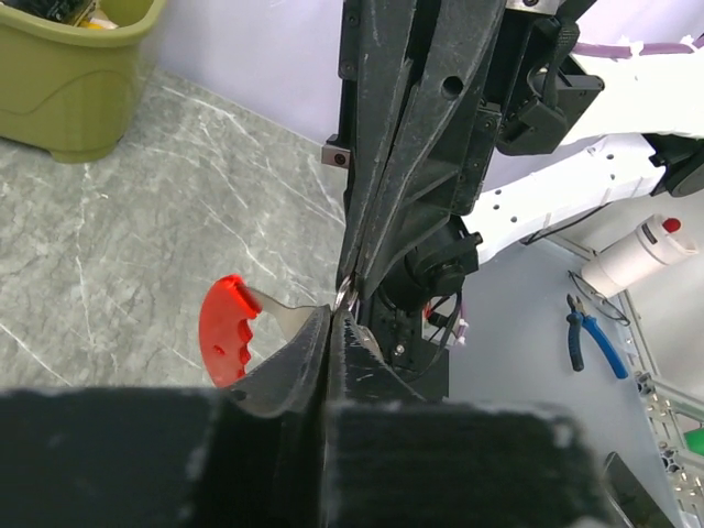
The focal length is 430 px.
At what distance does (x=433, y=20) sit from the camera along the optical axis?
5.85 inches

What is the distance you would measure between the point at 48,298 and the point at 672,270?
1022 millimetres

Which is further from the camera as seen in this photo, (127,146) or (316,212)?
(316,212)

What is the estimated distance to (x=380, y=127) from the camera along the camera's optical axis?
150 millimetres

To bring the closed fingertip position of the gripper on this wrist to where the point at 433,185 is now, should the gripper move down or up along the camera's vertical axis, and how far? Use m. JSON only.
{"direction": "up", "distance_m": 0.051}

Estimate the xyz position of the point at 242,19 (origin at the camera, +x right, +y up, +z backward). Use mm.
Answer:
(-152, 349, -602)

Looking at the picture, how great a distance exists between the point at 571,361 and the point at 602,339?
9.6 centimetres

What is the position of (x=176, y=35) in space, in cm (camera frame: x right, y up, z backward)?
(-25.6, 34.0, -62.7)

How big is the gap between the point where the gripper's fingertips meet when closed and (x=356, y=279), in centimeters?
1.6

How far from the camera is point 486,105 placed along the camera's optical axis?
6.98 inches

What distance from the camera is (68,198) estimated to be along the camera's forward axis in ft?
1.435

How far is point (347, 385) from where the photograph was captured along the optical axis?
0.272 ft

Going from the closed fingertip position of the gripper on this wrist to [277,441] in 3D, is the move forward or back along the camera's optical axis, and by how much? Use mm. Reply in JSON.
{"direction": "back", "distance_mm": 103}

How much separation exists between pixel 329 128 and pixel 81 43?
42.1 centimetres

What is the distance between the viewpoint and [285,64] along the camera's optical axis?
0.644 metres

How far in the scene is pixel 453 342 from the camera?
56.0 centimetres

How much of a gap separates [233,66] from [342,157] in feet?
1.749

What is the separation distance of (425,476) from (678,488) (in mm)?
784

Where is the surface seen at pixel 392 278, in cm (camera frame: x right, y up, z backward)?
(5.0, -1.4, -51.8)

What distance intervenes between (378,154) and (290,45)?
561mm

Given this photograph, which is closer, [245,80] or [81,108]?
[81,108]

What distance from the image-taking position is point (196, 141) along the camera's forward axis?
56.4cm

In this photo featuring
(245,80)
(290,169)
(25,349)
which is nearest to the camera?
(25,349)

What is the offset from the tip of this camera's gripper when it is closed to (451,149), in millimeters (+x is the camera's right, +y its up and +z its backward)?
(48, 66, -28)

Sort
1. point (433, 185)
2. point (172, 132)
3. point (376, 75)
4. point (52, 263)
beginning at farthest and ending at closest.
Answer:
point (172, 132), point (52, 263), point (433, 185), point (376, 75)

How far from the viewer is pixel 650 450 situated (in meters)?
0.618

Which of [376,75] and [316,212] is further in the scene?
[316,212]
